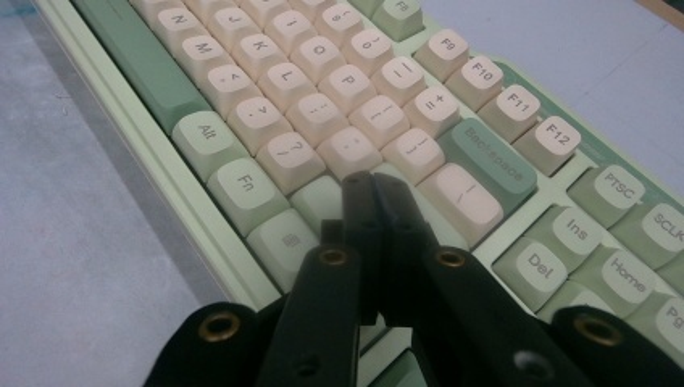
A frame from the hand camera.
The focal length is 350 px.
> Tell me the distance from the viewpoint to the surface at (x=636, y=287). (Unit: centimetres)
10.7 centimetres
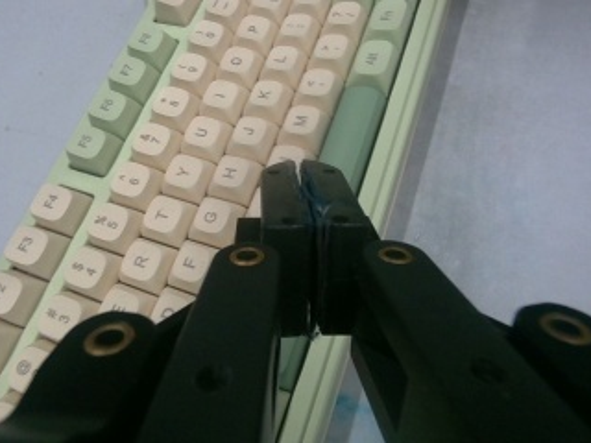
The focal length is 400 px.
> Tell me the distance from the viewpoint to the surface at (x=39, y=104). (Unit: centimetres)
23.4 centimetres
